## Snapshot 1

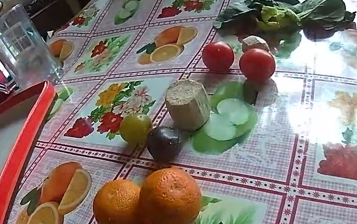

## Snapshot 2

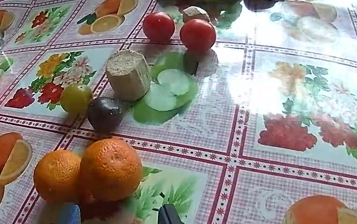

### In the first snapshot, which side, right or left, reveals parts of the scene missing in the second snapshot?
Left.

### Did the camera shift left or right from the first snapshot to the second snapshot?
Right.

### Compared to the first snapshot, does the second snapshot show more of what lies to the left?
No.

